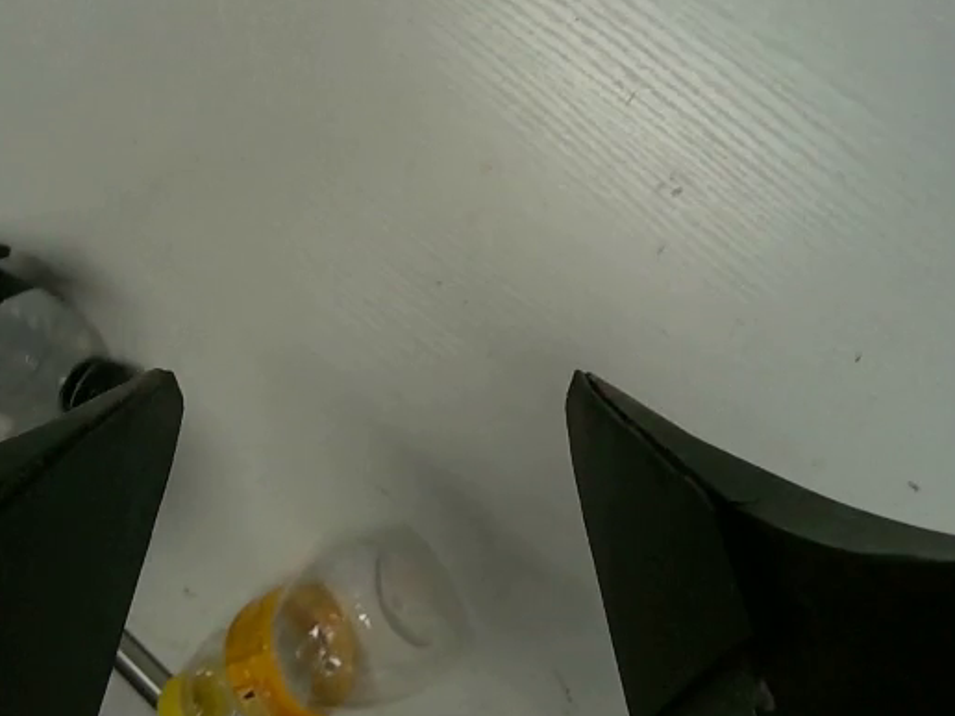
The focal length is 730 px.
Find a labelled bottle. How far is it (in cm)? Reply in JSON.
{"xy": [369, 624], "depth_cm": 28.6}
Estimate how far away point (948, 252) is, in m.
0.259
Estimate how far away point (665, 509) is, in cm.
9.7
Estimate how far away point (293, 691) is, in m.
0.287
